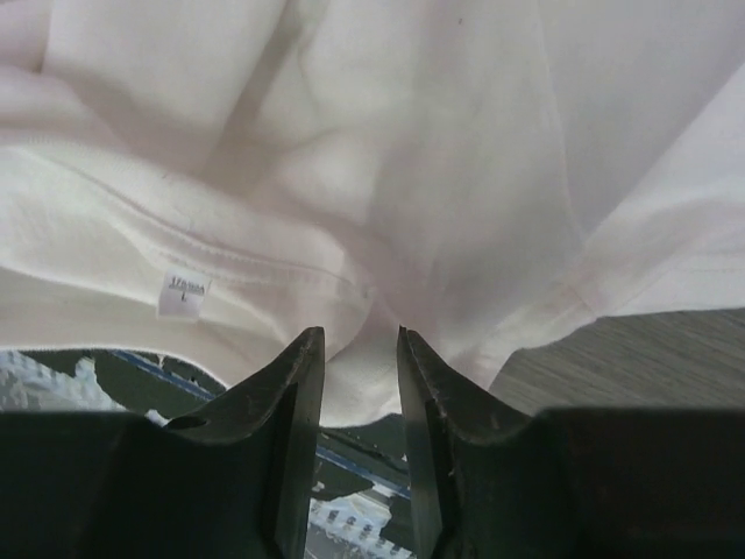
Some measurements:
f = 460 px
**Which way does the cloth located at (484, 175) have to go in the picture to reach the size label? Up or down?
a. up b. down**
b

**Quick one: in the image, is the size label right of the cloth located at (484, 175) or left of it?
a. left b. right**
a

